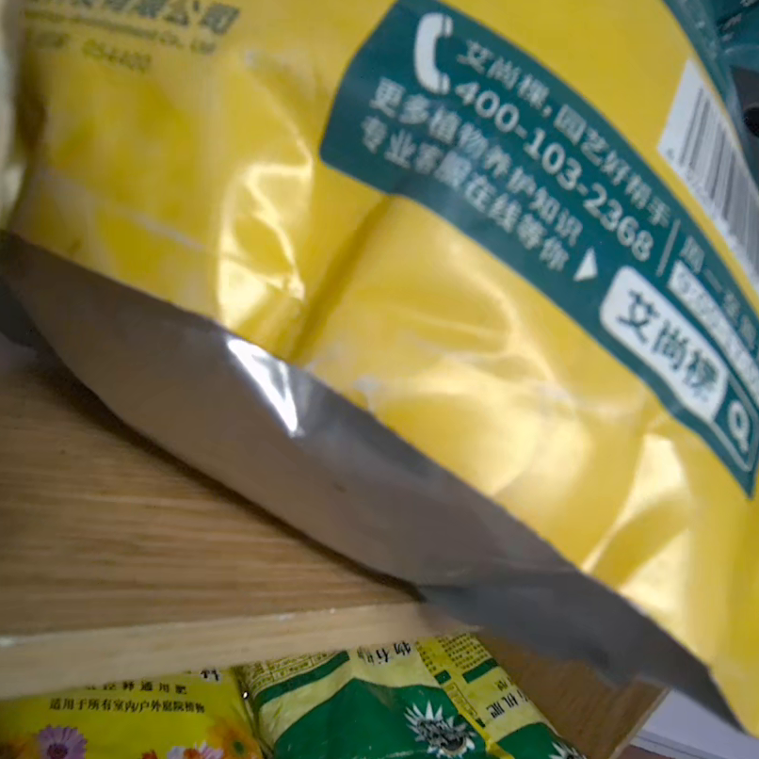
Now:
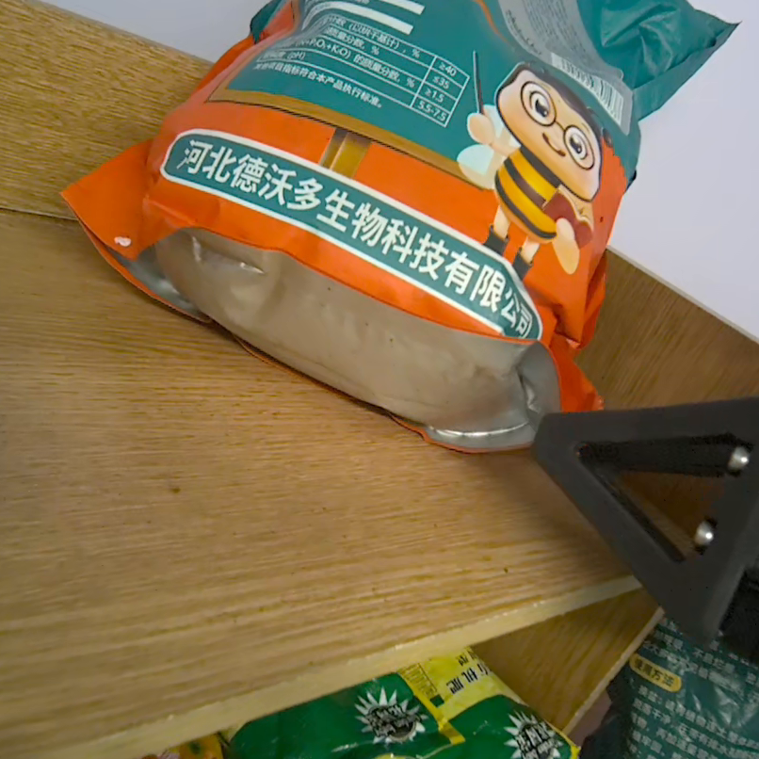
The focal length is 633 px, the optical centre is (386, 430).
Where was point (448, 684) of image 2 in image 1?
[488, 708]
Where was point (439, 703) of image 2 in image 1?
[483, 725]
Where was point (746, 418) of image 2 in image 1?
moved
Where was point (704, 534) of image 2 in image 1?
moved
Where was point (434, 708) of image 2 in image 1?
[480, 728]
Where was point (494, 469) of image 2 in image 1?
hidden
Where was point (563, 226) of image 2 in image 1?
moved
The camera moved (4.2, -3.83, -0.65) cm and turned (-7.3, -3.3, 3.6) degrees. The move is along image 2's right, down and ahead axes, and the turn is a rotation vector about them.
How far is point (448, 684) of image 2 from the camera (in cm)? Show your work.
In image 1: (488, 708)
Lens distortion: small, but non-square pixels can throw off triangulation
Depth by eye ≈ 31.3 cm
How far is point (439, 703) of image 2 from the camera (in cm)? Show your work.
In image 1: (483, 725)
Lens distortion: small, but non-square pixels can throw off triangulation
Depth by eye ≈ 30.2 cm
